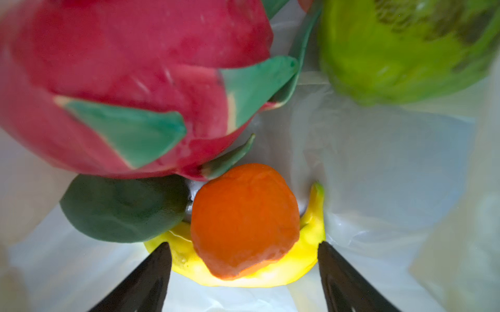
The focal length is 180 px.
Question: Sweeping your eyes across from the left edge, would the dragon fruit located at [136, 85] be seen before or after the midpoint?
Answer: before

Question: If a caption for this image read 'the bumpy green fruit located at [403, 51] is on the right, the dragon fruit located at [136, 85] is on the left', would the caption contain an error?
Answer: no

